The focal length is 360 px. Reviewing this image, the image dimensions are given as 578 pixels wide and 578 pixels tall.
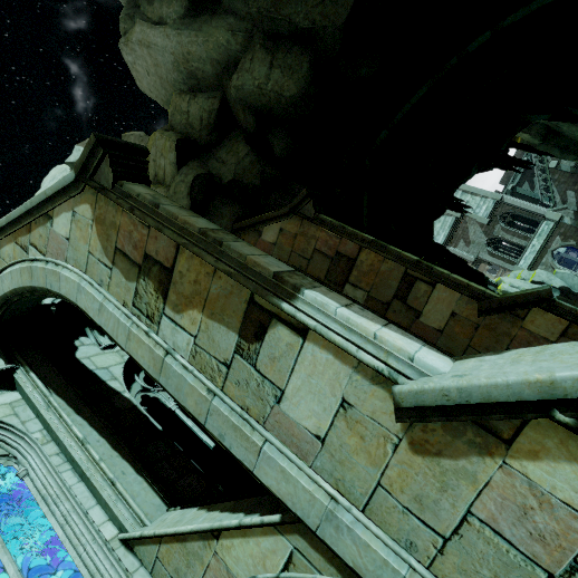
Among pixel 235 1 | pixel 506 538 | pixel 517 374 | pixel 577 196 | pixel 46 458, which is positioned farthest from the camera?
pixel 577 196

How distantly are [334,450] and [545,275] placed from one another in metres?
43.0

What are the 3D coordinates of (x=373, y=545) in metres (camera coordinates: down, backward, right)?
(2.42, -3.32, 0.80)

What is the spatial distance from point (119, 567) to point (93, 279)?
4651 mm

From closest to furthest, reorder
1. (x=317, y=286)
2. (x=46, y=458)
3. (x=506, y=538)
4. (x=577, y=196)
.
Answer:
(x=506, y=538) < (x=317, y=286) < (x=46, y=458) < (x=577, y=196)

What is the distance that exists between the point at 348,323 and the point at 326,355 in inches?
15.3

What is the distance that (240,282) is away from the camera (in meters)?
3.95

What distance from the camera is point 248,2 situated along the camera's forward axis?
29.5 ft

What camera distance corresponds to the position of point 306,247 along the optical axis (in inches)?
406

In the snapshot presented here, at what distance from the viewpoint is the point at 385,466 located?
325 cm

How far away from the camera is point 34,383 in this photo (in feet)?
26.6

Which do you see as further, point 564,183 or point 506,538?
point 564,183

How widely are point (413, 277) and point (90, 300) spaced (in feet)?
22.5

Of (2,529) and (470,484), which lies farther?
(2,529)

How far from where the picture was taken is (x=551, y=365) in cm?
251

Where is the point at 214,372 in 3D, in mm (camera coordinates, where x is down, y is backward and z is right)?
(1035, -4435, -910)

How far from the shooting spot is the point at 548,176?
1574 inches

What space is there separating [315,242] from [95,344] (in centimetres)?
678

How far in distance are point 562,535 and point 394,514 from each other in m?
1.29

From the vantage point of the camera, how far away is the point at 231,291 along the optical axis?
415 centimetres

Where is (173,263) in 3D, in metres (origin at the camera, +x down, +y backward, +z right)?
(-0.32, -4.68, -1.49)

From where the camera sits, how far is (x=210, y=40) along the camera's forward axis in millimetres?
10661

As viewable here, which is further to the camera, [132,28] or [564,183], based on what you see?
[564,183]
